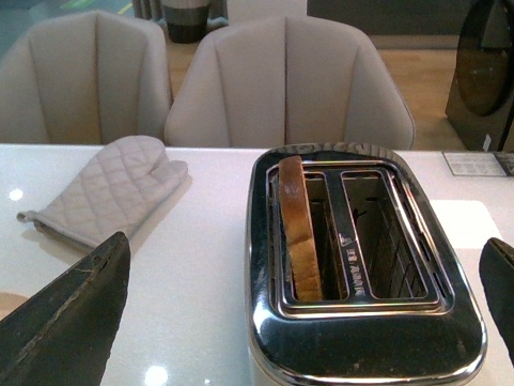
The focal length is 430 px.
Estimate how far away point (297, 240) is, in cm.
30.0
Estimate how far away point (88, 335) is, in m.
0.080
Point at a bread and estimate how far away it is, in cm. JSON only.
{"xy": [294, 202], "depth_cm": 30.3}
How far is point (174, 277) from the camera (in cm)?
53.5
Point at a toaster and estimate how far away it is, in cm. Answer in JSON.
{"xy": [393, 330], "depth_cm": 25.7}
